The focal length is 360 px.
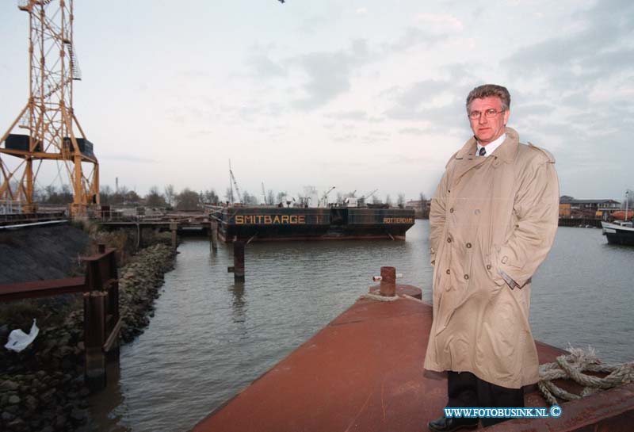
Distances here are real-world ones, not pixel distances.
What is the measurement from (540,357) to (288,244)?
25251 millimetres

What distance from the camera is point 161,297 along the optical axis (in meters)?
11.5

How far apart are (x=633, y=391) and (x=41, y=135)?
29.4 m

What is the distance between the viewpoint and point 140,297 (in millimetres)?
10273

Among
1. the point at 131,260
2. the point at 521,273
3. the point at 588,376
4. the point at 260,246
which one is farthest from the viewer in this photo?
the point at 260,246

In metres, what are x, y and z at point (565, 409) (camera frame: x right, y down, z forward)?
(0.90, 0.70, 1.31)

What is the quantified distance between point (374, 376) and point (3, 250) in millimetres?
10202

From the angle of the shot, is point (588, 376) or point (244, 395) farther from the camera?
point (244, 395)

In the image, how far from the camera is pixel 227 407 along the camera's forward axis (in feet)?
9.17

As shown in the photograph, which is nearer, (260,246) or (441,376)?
(441,376)

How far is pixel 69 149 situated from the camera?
23281mm

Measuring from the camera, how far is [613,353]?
7578 millimetres

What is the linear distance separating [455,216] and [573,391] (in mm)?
1799

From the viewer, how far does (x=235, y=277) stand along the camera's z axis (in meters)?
13.5

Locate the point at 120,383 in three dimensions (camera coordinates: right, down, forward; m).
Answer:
(-3.23, 2.74, 5.92)

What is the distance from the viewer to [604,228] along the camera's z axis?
1495 inches

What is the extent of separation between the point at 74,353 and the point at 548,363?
6668mm

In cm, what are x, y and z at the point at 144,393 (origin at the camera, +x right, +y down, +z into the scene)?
(-267, 275, 561)

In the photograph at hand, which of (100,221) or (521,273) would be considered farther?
(100,221)

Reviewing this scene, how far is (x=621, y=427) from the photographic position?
130cm

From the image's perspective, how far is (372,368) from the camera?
327 centimetres

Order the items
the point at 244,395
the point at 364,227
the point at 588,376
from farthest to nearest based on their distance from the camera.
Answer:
the point at 364,227 > the point at 244,395 > the point at 588,376

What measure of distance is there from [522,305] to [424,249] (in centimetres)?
2686
